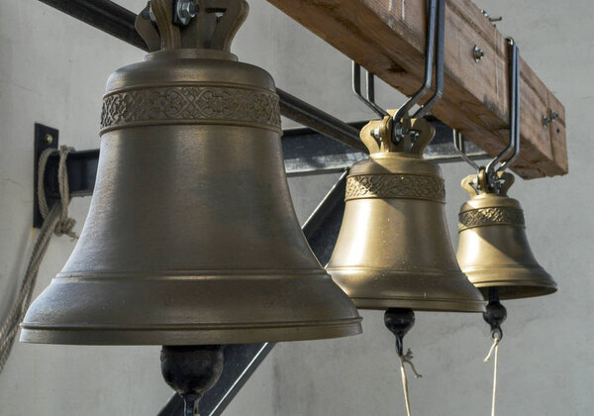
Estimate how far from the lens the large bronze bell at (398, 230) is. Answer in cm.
The large bronze bell at (398, 230) is at a depth of 221.9 centimeters.
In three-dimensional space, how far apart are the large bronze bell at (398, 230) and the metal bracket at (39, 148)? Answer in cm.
The distance separating the large bronze bell at (398, 230) and the metal bracket at (39, 148) is roughly 195.6 centimeters.
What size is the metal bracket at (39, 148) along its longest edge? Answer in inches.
Measured along its longest side, the metal bracket at (39, 148) is about 11.8 inches.
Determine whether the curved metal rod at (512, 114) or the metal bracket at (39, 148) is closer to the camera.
Between the curved metal rod at (512, 114) and the metal bracket at (39, 148), the lens is nearest to the curved metal rod.
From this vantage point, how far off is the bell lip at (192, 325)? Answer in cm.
The bell lip at (192, 325) appears at a camera distance of 159.3 centimeters.
